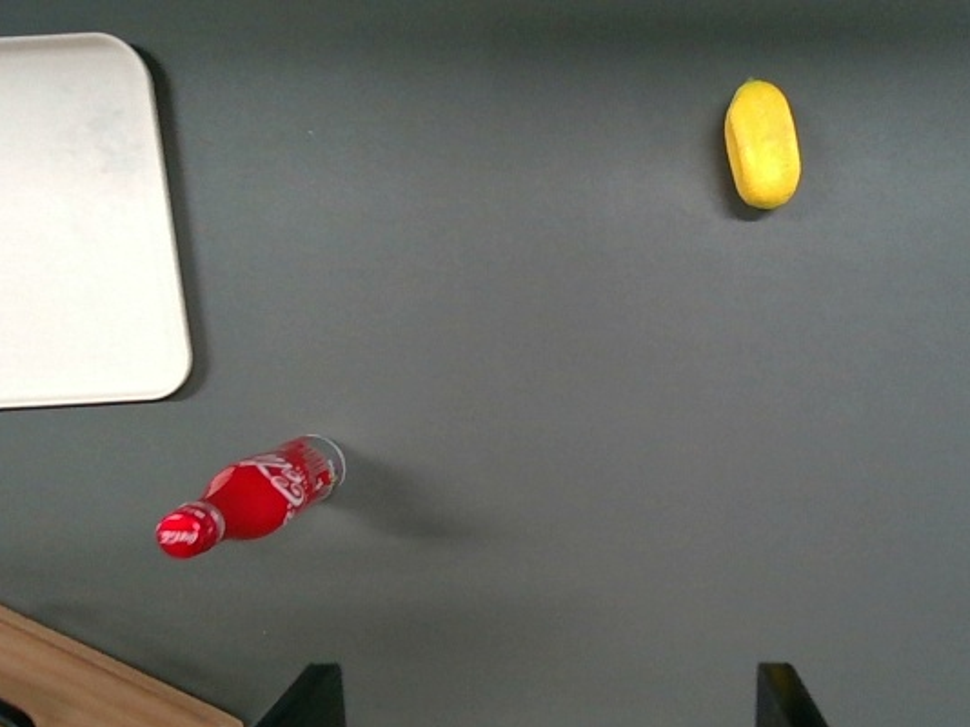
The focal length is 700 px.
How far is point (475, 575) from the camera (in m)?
0.57
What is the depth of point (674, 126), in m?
0.52
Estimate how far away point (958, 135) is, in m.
0.52
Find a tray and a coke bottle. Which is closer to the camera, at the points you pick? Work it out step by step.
Tray: pixel (79, 237), depth ≈ 52.6 cm
Coke bottle: pixel (249, 500), depth ≈ 43.1 cm
Depths: 43.1 < 52.6
Answer: coke bottle
